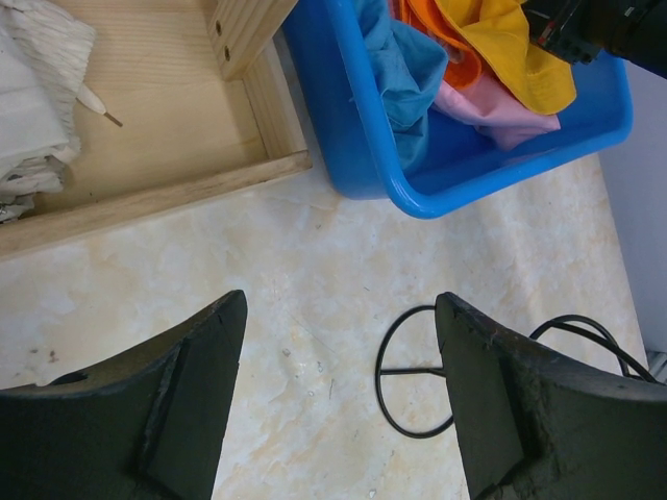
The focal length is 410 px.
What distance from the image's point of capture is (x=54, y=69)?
25.8 cm

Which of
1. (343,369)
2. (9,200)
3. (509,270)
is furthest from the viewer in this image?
(509,270)

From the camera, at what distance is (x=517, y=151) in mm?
465

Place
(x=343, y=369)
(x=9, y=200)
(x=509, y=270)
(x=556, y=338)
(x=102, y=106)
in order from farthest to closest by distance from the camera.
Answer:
(x=556, y=338)
(x=509, y=270)
(x=343, y=369)
(x=102, y=106)
(x=9, y=200)

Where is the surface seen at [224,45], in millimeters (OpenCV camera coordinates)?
(-92, -165, 324)

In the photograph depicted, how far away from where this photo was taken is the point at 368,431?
1.340 feet

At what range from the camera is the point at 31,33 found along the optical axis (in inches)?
9.77

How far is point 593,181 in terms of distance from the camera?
660 mm

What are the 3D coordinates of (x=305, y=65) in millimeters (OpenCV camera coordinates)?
(-30, -168, 366)

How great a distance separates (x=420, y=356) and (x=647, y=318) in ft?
1.826

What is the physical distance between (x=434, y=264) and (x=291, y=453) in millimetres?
248

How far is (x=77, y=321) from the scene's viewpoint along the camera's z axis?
288 mm

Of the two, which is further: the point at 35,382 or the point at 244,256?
the point at 244,256

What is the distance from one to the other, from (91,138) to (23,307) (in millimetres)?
127

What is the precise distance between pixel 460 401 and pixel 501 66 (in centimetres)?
35.5

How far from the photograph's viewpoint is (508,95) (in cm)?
40.4

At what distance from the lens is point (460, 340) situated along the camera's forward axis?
0.392ft

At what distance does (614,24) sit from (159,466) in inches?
17.43

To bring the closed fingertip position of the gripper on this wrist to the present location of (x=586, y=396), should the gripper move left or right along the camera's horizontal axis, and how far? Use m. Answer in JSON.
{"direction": "right", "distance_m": 0.035}

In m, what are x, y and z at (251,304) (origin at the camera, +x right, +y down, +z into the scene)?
(-0.076, 0.047, 0.354)

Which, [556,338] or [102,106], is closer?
[102,106]

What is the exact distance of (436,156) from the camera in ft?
1.550

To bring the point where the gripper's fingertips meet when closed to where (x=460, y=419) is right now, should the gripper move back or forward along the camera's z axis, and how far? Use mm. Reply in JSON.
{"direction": "back", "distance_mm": 29}

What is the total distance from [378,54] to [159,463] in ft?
0.924

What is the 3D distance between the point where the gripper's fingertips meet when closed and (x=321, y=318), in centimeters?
24.4

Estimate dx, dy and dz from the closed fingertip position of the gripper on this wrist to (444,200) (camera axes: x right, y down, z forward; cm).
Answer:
(7.9, -5.7, 15.7)

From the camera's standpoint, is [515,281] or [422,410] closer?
[422,410]
